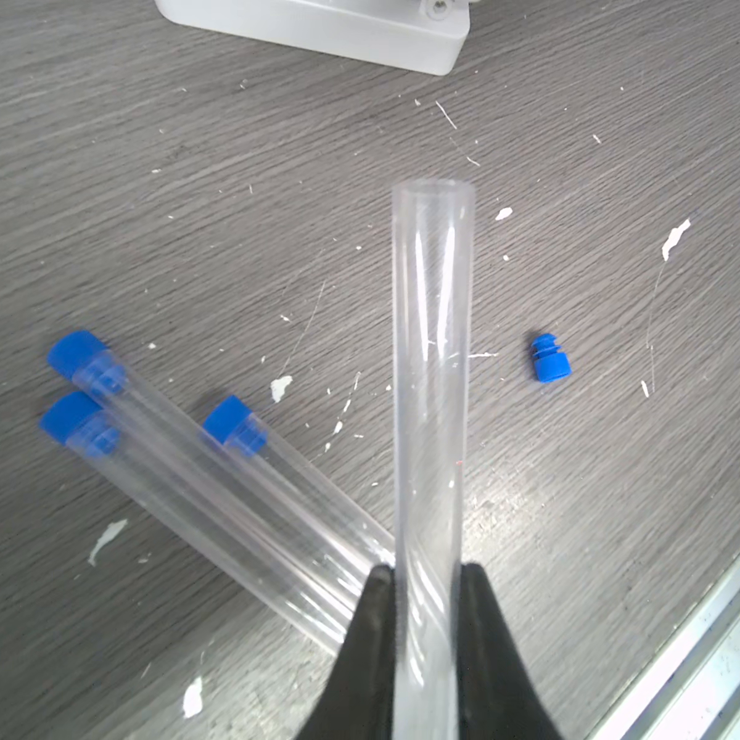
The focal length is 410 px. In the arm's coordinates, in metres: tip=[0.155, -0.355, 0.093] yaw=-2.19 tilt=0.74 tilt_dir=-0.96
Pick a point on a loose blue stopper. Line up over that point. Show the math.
Loose blue stopper: pixel (549, 359)
Going straight down, the gripper lands at: (357, 535)
Gap right in the image ~ 0.088 m
Gap up in the image ~ 0.071 m
Image right, in the arm's axes = (cos(yaw), sin(yaw)) = (cos(-2.19), sin(-2.19)) = (-0.580, -0.814)
Image up, in the arm's axes = (-sin(yaw), cos(yaw)) = (0.814, -0.580)
Move = gap right * image right + gap up * image up = 0.088 * (-0.580, -0.814) + 0.071 * (0.814, -0.580) = (0.007, -0.113) m
New position = tip + move = (0.155, -0.355) + (0.007, -0.113) = (0.162, -0.468) m
Length of the move = sqrt(0.007**2 + (-0.113)**2) = 0.113 m
Lined up before the move (within 0.02 m)? 0.113 >= 0.02, so no
